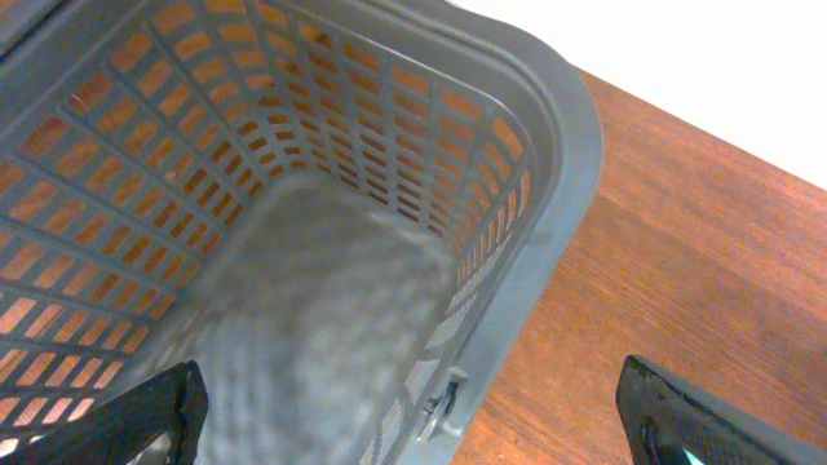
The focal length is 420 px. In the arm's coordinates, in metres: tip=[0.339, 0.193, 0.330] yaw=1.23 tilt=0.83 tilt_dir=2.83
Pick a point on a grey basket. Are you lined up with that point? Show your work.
Grey basket: at (211, 118)
Where the gripper would land if lowered vertically: (418, 388)
Offset right in the picture ~ -0.179 m
Offset up in the picture ~ 0.214 m
Picture right, in the arm's axes = (cos(yaw), sin(yaw)) = (cos(1.23), sin(1.23)) = (0.334, 0.942)
Picture up, in the arm's axes = (-sin(yaw), cos(yaw)) = (-0.942, 0.334)
Move = offset right * picture right + offset up * picture up = -0.179 * (0.334, 0.942) + 0.214 * (-0.942, 0.334) = (-0.261, -0.097) m
Target = tip + move = (0.339, 0.193) + (-0.261, -0.097) = (0.078, 0.096) m
Distance to move = sqrt((-0.261)**2 + (-0.097)**2) = 0.278 m
Lined up (within 0.02 m)? 0.278 >= 0.02, so no
